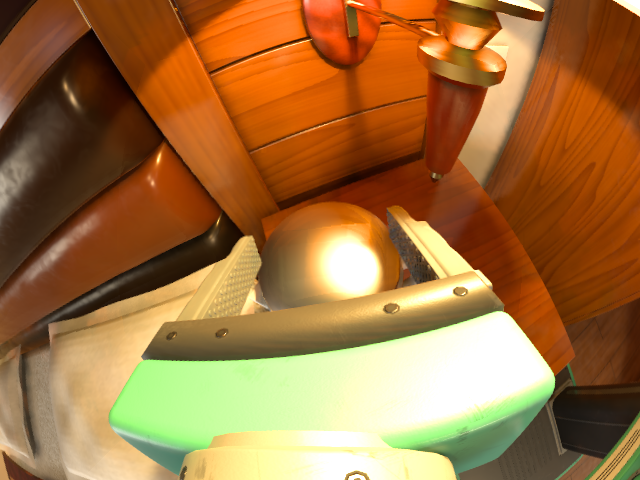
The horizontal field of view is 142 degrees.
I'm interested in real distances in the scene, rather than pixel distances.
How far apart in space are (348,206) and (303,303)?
0.090 m

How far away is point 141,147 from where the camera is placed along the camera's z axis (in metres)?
0.253

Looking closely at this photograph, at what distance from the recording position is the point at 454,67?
107mm

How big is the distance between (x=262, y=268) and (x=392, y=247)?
10.4 centimetres

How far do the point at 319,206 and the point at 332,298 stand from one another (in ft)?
0.269

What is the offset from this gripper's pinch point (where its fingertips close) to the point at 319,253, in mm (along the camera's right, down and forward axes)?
(-1, 13, 12)

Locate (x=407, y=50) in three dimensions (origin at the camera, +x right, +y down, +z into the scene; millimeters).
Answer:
(128, -278, 293)

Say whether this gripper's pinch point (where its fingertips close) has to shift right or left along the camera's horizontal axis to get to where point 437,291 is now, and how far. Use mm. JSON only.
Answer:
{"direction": "right", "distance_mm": 33}

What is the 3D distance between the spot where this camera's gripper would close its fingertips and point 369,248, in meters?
0.038

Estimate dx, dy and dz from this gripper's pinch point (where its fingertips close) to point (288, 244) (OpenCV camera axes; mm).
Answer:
(-26, 6, 20)

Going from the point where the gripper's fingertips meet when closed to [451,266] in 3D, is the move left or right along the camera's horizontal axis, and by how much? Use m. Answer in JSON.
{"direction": "right", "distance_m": 0.051}

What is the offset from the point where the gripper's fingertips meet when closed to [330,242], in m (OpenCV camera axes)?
(0.007, 0.004, 0.014)

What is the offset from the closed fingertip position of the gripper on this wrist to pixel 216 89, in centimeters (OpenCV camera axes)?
(-13.1, -18.7, 8.4)

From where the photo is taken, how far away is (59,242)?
282 millimetres

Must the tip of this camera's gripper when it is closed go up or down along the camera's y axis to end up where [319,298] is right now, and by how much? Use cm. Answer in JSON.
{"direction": "down", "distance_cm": 4.4}

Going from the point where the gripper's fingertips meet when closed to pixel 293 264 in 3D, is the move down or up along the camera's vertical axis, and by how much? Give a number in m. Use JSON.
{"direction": "down", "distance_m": 0.021}

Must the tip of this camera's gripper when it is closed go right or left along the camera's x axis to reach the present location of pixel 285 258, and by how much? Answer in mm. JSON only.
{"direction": "left", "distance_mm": 28}

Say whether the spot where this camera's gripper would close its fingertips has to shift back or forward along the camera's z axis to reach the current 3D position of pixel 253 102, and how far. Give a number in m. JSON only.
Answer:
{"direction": "forward", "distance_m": 0.119}

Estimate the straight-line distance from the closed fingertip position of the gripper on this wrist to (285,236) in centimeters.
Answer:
3.7

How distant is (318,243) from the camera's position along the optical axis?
0.201 metres
